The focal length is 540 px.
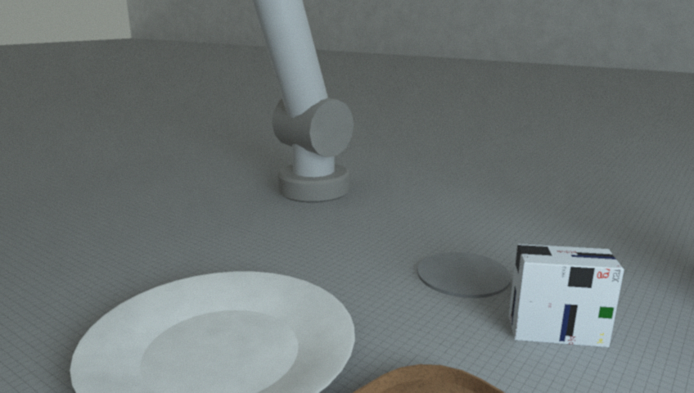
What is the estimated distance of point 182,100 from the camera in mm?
1720

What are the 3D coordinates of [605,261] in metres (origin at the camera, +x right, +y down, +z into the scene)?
(0.223, 0.056, 0.469)

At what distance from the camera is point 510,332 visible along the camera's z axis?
1.654ft

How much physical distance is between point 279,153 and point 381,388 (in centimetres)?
74.5

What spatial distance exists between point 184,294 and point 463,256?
321 millimetres

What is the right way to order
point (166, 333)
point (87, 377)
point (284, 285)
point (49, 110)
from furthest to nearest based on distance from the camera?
point (49, 110)
point (284, 285)
point (166, 333)
point (87, 377)

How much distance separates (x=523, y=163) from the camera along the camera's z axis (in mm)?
1042

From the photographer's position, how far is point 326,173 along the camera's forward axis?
848mm

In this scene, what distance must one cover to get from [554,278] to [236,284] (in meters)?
0.308

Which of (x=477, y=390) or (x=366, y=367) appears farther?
(x=366, y=367)

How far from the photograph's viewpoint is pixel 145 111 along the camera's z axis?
5.041 ft

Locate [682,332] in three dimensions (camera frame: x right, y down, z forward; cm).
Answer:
(31.4, 12.6, 50.6)

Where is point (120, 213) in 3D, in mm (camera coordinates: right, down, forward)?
(-330, 24, 791)

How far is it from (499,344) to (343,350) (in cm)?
14.6

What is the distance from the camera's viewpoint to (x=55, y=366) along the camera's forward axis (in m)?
0.457

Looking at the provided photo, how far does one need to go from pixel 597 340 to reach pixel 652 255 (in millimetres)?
238

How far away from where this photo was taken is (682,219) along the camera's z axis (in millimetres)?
772

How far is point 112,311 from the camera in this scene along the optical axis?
0.499 metres

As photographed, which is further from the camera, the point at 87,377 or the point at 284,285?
the point at 284,285

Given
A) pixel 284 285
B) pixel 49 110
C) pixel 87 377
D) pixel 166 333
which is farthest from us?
pixel 49 110

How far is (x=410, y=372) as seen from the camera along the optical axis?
43.2cm

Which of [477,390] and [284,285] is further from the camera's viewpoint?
[284,285]

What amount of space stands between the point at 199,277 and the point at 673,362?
0.447 m
